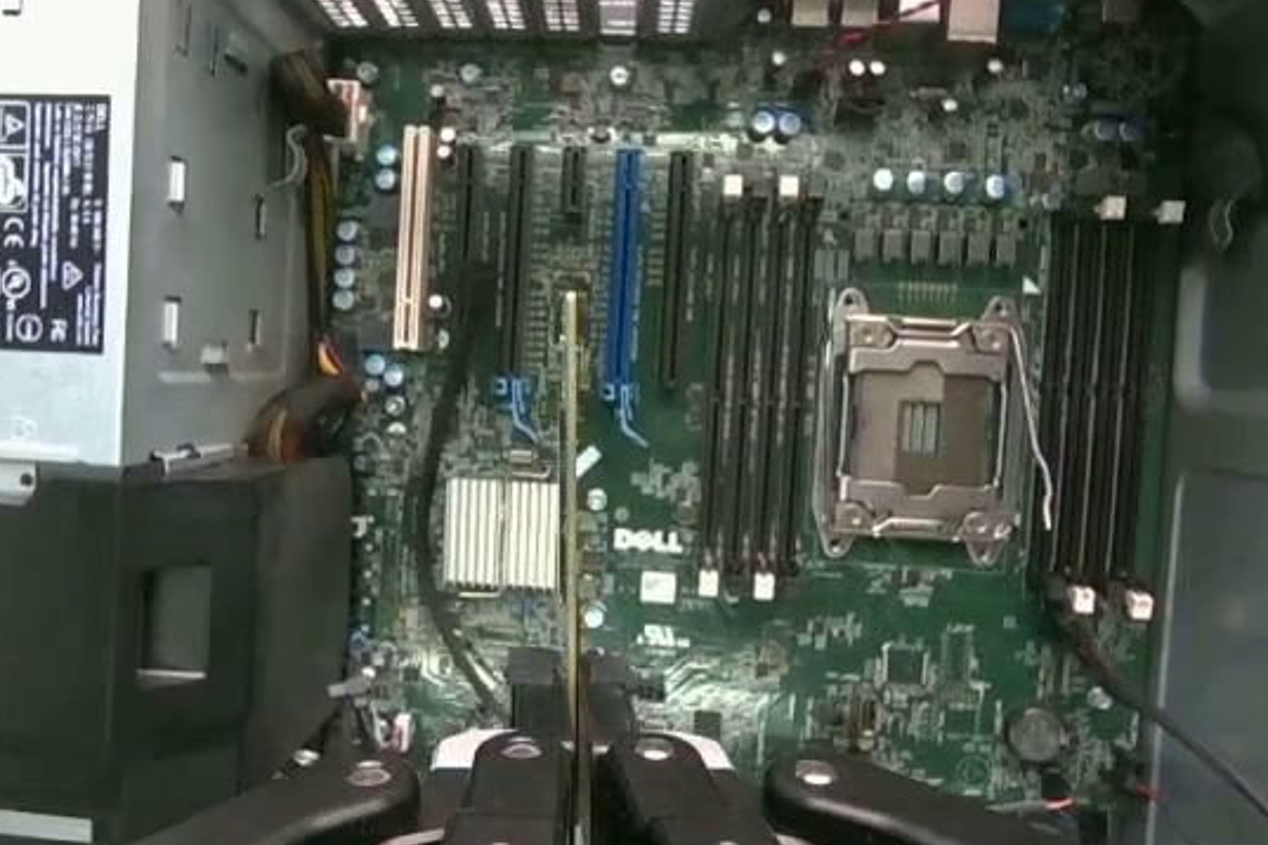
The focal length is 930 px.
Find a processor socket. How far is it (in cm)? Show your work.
Pixel: (922, 430)
Edge pixels: (914, 539), (927, 320)
Size in the image = √((927 − 914)² + (539 − 320)²) = 219 px
Real size ≈ 8.3 cm
Depth = focal length × real size / size in the image = 930 × 8.3 / 219 = 35.2 cm
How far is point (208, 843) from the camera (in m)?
0.09
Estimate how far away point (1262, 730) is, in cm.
29.4
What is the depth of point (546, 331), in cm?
36.7
